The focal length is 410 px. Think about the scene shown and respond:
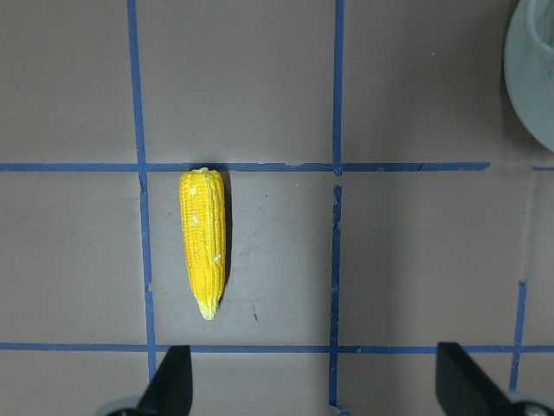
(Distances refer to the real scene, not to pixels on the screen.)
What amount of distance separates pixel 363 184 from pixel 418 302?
14.9cm

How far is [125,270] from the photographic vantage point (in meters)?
0.45

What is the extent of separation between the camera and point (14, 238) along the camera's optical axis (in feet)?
1.46

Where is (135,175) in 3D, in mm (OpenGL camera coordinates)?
(-157, 33, -427)

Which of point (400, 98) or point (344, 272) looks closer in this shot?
point (400, 98)

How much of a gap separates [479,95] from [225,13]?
0.868ft

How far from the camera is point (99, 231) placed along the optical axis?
0.44 m

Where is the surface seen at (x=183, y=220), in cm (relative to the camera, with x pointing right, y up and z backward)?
(-10.1, -1.4, -40.3)

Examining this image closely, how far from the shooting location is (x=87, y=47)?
1.311ft

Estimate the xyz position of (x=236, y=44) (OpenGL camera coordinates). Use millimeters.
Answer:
(-47, 159, -398)

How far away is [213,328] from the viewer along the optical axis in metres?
0.46

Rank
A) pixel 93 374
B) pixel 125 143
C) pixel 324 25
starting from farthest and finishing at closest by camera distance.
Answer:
pixel 93 374, pixel 125 143, pixel 324 25

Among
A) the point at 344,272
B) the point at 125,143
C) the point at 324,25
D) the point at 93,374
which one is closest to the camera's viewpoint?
the point at 324,25

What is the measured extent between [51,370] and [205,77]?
0.39 metres

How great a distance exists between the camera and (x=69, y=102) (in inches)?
16.20

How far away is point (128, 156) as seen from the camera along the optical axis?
0.42m

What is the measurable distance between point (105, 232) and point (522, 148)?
1.474 ft

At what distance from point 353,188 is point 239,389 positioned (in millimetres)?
274

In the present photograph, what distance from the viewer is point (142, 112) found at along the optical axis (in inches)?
16.27

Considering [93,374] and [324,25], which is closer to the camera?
[324,25]

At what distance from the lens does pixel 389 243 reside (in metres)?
0.44

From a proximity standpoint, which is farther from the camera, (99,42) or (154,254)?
(154,254)

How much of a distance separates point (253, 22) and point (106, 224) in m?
0.26
